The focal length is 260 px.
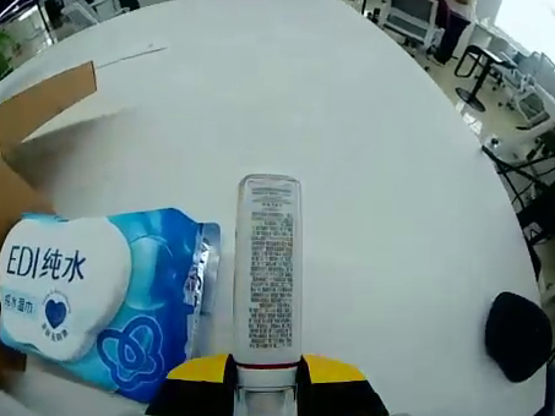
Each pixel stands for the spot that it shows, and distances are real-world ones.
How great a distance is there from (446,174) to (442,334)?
15.9cm

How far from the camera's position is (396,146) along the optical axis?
0.238m

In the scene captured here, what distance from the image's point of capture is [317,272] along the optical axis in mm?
166

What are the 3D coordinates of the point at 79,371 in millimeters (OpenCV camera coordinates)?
(-92, 73, 74)

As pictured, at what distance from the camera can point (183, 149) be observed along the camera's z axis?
22.2 cm

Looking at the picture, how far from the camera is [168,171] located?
0.681ft

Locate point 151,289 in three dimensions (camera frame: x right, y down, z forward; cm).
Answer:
(-5.6, 3.5, 10.1)

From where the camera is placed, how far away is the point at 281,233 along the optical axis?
10.1cm

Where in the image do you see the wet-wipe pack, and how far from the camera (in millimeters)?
(96, 297), 86 millimeters

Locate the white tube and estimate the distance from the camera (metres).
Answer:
(267, 271), 0.096 metres

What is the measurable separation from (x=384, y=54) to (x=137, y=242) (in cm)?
47.3

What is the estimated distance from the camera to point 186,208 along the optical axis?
0.618 feet

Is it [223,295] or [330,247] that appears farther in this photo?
[330,247]

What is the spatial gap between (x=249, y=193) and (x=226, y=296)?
0.084 meters

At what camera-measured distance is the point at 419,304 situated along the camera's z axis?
0.512 feet

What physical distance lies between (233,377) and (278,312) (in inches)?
1.28

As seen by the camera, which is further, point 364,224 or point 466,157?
point 466,157

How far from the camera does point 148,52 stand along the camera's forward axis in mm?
362

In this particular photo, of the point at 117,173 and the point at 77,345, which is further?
the point at 117,173
